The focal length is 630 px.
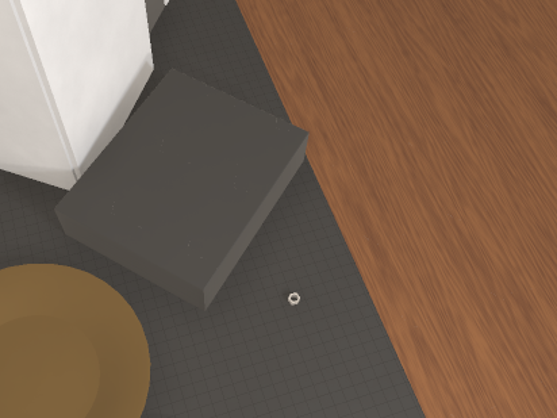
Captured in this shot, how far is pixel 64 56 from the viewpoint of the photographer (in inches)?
20.02

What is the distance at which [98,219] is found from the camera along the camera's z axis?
0.560 m

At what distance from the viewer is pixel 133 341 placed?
53.6 cm

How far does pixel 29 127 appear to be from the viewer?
55.3cm

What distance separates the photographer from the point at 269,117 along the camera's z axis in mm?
636
